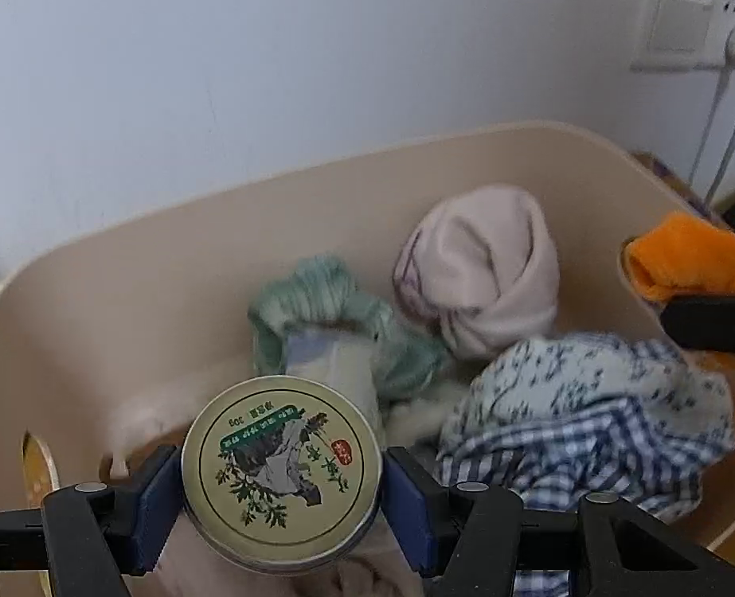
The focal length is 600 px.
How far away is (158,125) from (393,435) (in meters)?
0.21

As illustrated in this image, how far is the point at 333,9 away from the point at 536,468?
255 mm

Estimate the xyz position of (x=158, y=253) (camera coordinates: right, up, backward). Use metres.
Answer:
(-0.088, 0.020, -0.241)

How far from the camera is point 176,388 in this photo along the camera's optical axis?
0.971 ft

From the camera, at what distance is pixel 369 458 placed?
0.14 metres

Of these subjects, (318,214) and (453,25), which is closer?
(318,214)

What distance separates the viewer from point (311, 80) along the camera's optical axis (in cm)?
32.6

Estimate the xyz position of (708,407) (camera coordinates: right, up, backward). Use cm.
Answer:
(12.4, -3.7, -18.6)

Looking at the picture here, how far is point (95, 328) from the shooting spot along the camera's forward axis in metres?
0.25

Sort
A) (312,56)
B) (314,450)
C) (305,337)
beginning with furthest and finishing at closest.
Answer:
(312,56) → (305,337) → (314,450)

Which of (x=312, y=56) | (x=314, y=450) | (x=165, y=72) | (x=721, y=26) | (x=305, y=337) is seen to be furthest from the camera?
(x=721, y=26)

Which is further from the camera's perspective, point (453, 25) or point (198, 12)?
point (453, 25)

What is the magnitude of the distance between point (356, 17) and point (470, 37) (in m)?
0.08

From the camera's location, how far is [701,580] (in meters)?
0.07

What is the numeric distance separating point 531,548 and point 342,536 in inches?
1.98

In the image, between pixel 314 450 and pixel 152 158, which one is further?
pixel 152 158

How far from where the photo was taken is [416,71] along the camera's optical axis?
351 millimetres

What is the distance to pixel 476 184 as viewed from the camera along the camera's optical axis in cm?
29.6

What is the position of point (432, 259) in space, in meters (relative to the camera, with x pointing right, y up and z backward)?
(0.030, 0.018, -0.272)

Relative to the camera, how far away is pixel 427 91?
0.36 meters

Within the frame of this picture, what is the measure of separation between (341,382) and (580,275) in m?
0.17

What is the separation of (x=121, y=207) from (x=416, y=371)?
7.92 inches

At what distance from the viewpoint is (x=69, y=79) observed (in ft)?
0.86
